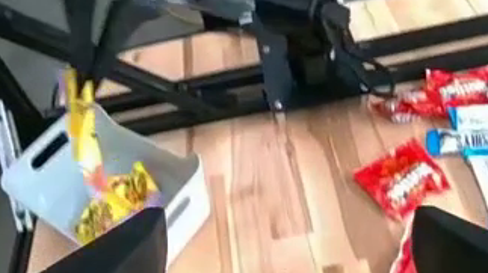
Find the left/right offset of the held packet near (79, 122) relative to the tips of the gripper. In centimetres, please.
left by 13.5
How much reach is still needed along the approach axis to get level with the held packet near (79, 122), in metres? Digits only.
0.243
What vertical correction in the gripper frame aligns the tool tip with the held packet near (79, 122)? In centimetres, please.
down by 5.6
